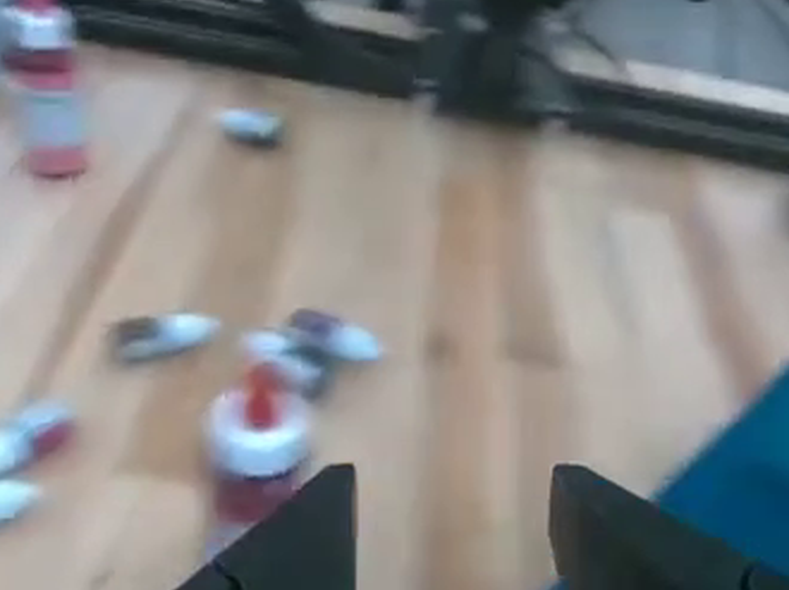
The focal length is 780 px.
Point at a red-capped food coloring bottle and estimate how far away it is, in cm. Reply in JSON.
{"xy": [39, 22], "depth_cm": 42.0}
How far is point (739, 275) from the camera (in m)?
0.528
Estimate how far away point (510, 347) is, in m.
0.437
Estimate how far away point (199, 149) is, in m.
0.532
